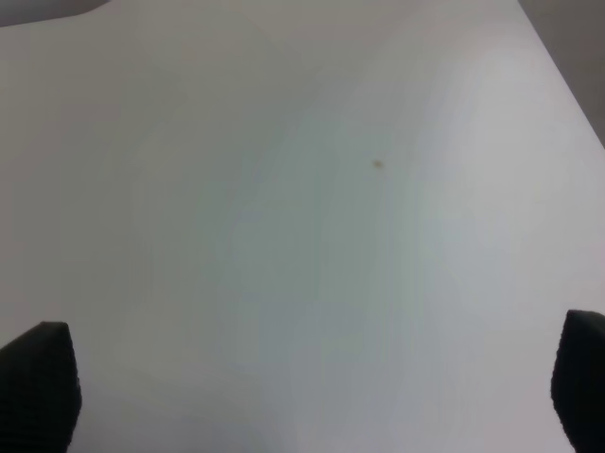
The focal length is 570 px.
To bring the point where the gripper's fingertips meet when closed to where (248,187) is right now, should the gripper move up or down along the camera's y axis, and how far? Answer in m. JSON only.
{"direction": "up", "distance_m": 0.062}

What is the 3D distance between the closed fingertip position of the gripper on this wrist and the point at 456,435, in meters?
0.20

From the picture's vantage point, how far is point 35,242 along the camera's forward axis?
15.38 inches

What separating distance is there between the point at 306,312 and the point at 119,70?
0.29 meters

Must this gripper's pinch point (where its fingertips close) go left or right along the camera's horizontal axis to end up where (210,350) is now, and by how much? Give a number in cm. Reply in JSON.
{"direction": "left", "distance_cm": 5.7}

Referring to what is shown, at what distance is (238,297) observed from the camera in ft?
1.16

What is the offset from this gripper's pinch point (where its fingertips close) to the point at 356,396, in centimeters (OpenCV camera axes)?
(2.6, 6.0, 19.0)

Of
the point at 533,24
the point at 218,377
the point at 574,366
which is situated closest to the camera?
the point at 574,366

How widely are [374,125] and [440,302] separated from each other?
162 mm

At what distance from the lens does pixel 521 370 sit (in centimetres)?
31.3

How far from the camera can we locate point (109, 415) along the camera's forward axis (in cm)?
31.4

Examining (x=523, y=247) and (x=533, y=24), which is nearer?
(x=523, y=247)

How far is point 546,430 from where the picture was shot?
0.959ft

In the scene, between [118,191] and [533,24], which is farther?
[533,24]

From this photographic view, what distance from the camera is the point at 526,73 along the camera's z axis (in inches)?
18.40

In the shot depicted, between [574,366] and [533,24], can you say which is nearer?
[574,366]

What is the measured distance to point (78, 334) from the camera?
0.35 metres

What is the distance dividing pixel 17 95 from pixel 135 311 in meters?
0.25

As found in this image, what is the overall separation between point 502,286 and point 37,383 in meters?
0.30

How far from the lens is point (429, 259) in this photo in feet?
1.19

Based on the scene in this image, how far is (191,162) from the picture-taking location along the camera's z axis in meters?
0.43

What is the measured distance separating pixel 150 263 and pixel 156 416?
10.3 centimetres

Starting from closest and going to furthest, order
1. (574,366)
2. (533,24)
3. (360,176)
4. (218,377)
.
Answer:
1. (574,366)
2. (218,377)
3. (360,176)
4. (533,24)

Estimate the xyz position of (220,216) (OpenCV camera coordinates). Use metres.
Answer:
(-0.055, -0.009, 0.395)

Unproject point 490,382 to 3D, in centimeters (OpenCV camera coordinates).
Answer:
(10.2, 8.2, 31.0)

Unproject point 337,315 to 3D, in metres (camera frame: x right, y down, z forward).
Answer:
(0.022, 0.051, 0.342)

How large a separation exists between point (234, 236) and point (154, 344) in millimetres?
89
